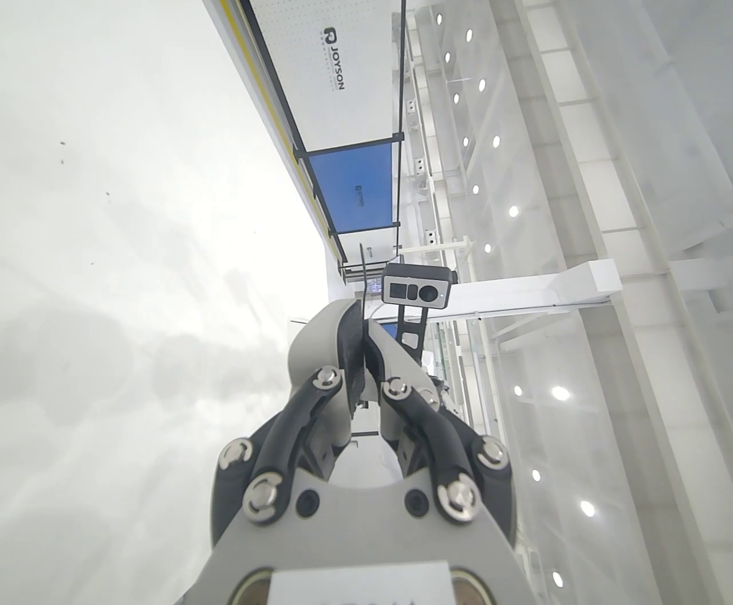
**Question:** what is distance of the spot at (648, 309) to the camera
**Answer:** 2.34 meters

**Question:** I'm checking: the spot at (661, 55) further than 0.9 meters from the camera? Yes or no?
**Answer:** Yes

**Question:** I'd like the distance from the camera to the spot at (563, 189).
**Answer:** 3.11 meters

